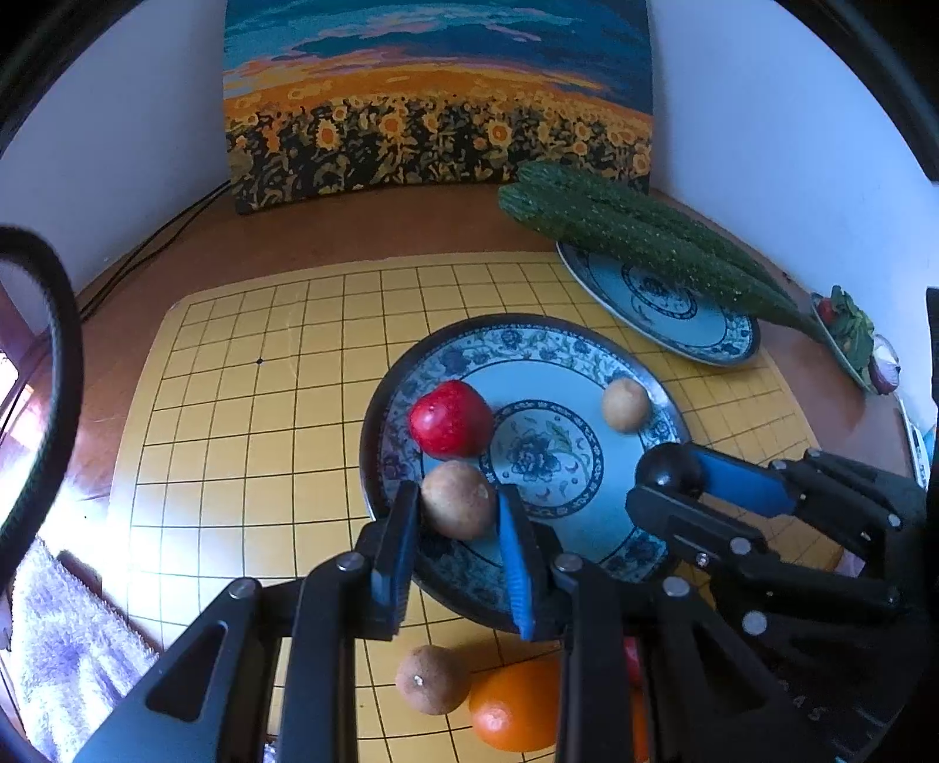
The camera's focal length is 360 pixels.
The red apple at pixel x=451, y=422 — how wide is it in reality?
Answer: Approximately 2.9 cm.
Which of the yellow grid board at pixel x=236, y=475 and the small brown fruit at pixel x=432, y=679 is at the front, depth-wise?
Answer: The small brown fruit.
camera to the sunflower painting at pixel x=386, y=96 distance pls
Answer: Approximately 24.7 cm.
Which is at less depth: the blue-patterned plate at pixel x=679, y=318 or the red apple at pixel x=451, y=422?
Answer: The red apple.
